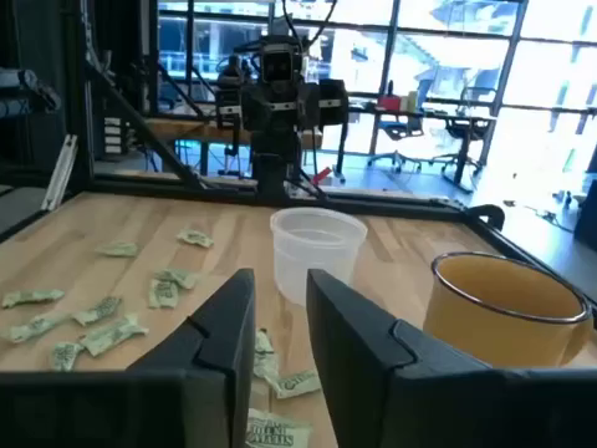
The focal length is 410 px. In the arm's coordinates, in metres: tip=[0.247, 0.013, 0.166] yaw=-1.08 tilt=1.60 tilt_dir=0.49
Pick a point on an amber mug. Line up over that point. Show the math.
Amber mug: pixel (509, 315)
Going straight down, the gripper lands: below the image
Error right in the image ≈ 0.172 m
Error up in the image ≈ 0.145 m
Image right, in the arm's axes = (cos(yaw), sin(yaw)) = (cos(-1.08), sin(-1.08)) = (0.471, -0.882)
Image up, in the arm's axes = (-sin(yaw), cos(yaw)) = (0.882, 0.471)
Move = error right * image right + error up * image up = 0.172 * (0.471, -0.882) + 0.145 * (0.882, 0.471) = (0.209, -0.083) m
New position = tip + move = (0.247, 0.013) + (0.209, -0.083) = (0.456, -0.070) m
Length of the move = sqrt(0.209^2 + (-0.083)^2) = 0.225 m
Lined up to begin with (within 0.02 m)? 0.225 >= 0.02, so no
